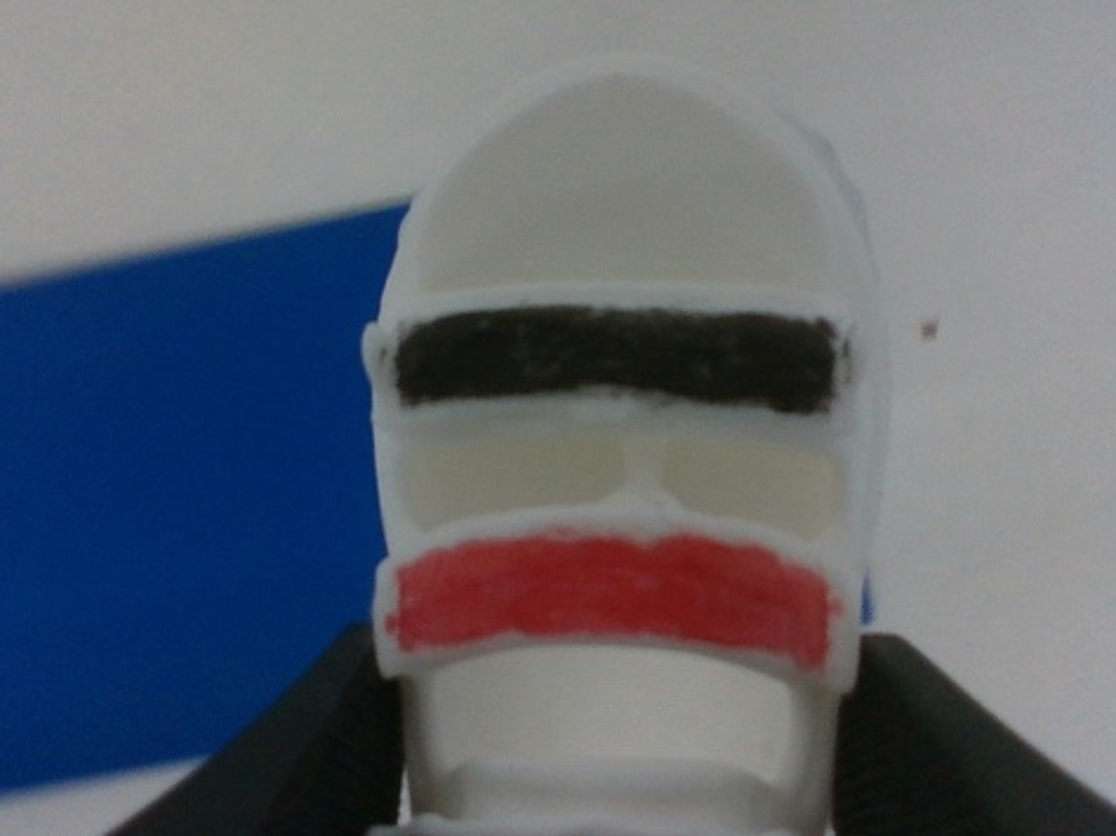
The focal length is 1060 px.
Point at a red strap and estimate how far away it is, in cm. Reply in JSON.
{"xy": [613, 596], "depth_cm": 8.9}
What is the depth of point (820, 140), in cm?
19.1
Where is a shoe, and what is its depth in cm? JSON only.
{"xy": [615, 509], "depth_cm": 9.1}
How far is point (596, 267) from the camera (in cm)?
9.8
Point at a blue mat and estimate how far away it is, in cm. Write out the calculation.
Position in the image: (90, 519)
Edge pixels: (78, 273), (181, 759)
Apparent span = sqrt((181 - 78)^2 + (759 - 273)^2) = 497 px
Actual span: about 9.0 cm
Depth = focal length * actual span / apparent span = 1060 * 9.0 / 497 = 19.2 cm
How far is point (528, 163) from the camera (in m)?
0.103
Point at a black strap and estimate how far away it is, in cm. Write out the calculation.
Position in the image: (613, 356)
Edge pixels: (396, 354), (834, 362)
Apparent span = sqrt((834 - 396)^2 + (362 - 354)^2) = 438 px
Actual span: about 4.0 cm
Depth = focal length * actual span / apparent span = 1060 * 4.0 / 438 = 9.7 cm
